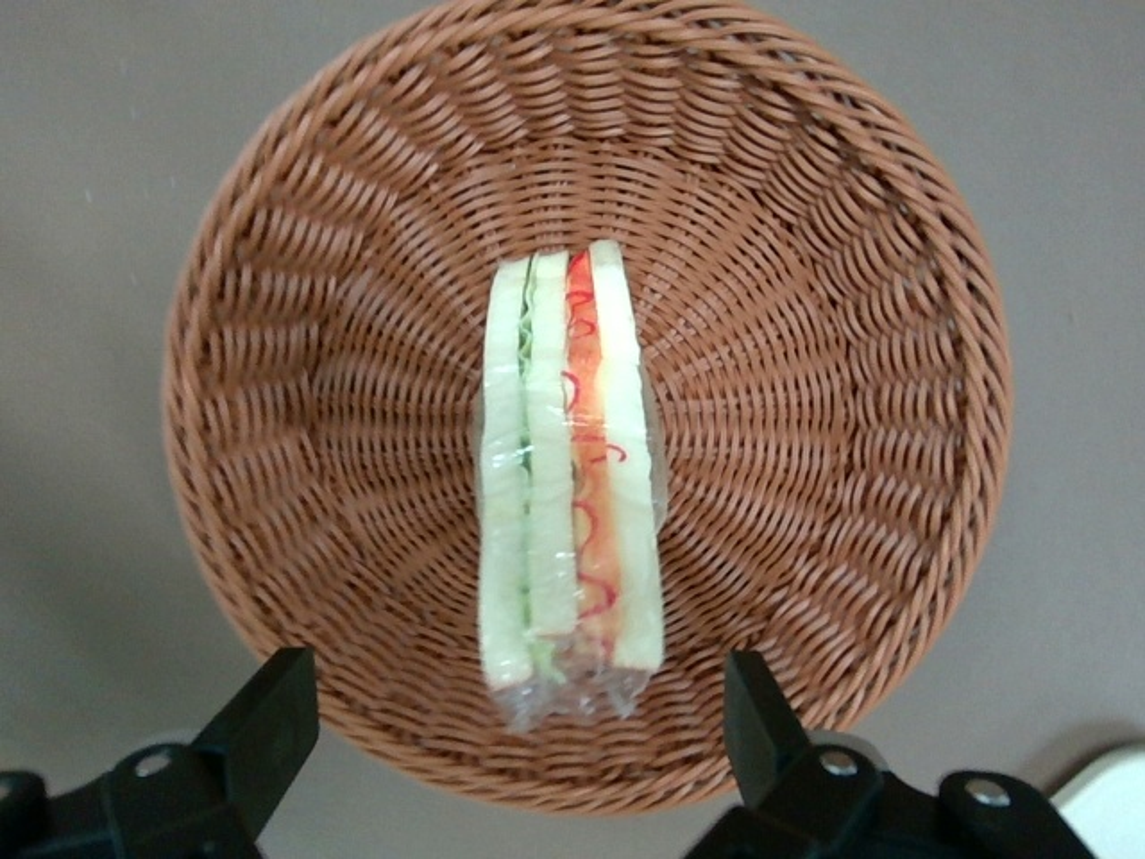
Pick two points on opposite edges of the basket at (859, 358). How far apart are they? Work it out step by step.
Physical span ≈ 29.0 cm
Edge pixels: (165, 407), (1011, 407)
Span in the image = 1011 − 165 = 846 px
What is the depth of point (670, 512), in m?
0.28
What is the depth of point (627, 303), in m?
0.23
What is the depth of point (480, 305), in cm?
26.9
